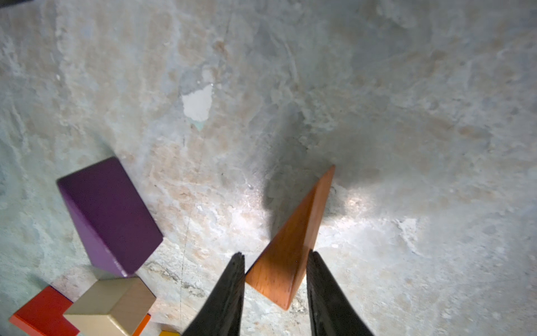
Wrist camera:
Only counting the approach direction, the purple wedge located at x=106, y=214 is forward of the fingertip plane by 19 millimetres.
For the TCP to aim directly at the purple wedge located at x=106, y=214, the required in-plane correction is 93 millimetres left and 19 millimetres up.
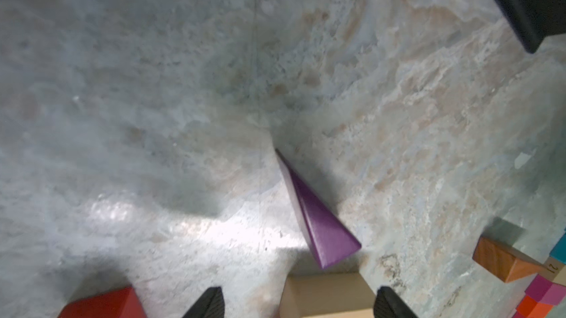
Only counting the approach direction, the beige block located at x=327, y=312 is forward of the fingertip plane by 19 millimetres.
For the TCP to aim directly at the beige block located at x=327, y=312, the required in-plane correction is 18 millimetres right and 40 millimetres down.
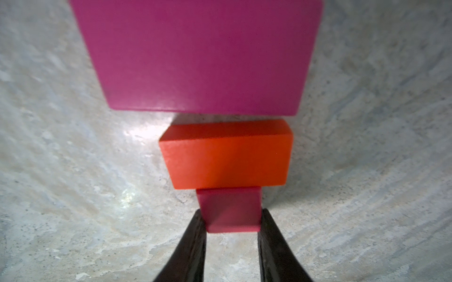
For the TCP to aim directly at the small pink block located at x=229, y=205, the required in-plane correction is 1 millimetre left and 25 millimetres up.
